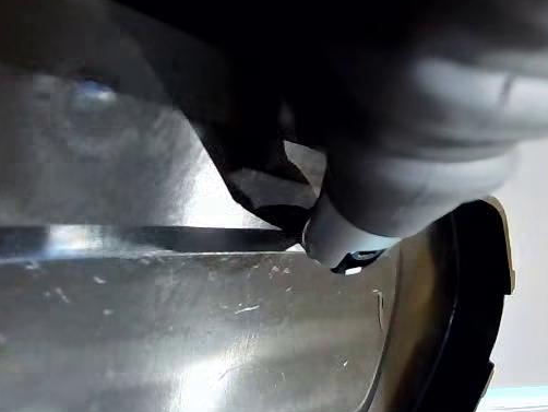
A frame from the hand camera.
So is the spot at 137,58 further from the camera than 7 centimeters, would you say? yes
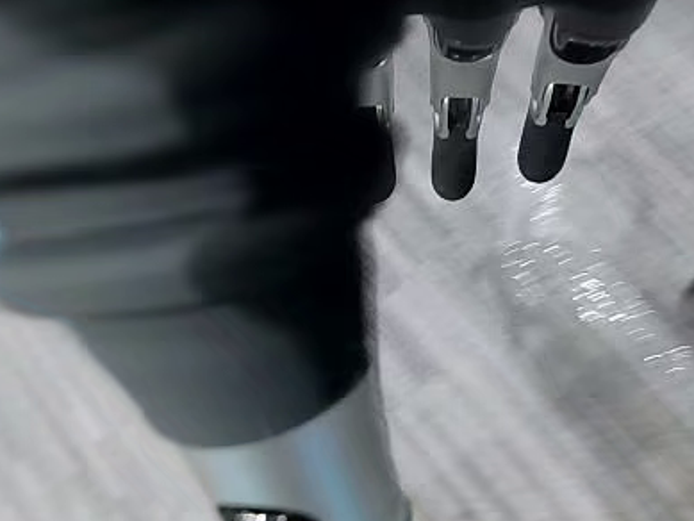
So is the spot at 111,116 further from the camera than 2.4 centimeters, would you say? yes
